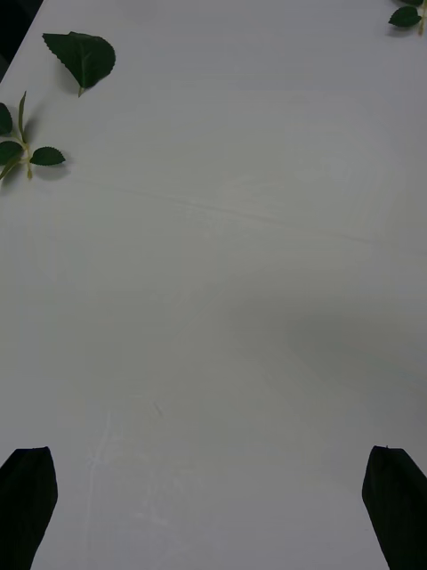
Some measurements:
**Question:** Please compare the point at <195, 288> and the point at <387, 517> and say which is nearer to the camera. Answer in JSON.
**Answer:** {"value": "point at <387, 517>"}

**Question:** The point at <270, 414> — depth? In inches, please. Answer in JSON.
**Answer:** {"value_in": 13}

**Question:** If you measured straight from the point at <84, 301> to the point at <110, 492> with a ruler, what would you get? In inches, please. Answer in JSON.
**Answer:** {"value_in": 7}

**Question:** In this image, which is closer: the point at <84, 301> or the point at <251, 86>? Answer in JSON.
**Answer:** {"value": "point at <84, 301>"}

